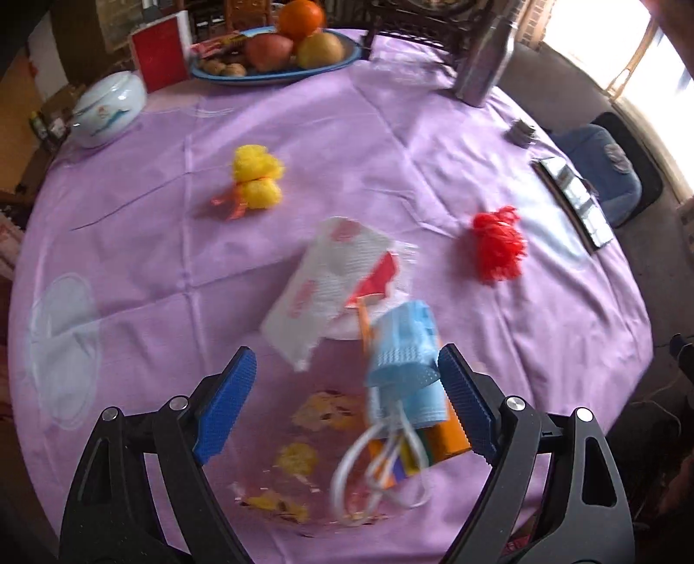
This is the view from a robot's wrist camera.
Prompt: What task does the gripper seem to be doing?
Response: It seems to be picking up or moving the light blue item with white loops on the table.

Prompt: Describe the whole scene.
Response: A round table covered with a purple cloth holds a mix of small items, including yellow and red bundles, a white packet with red markings and a light blue item with white loops. A blue dish of fruit, a lidded pot and a bottle stand toward the far side. Two black gripper fingers with blue pads reach in from the near edge.

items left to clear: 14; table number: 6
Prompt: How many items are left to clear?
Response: There are 14 items left to clear.

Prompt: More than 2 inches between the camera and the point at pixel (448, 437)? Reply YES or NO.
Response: YES

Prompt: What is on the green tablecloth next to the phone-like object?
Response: The tablecloth is purple, not green.

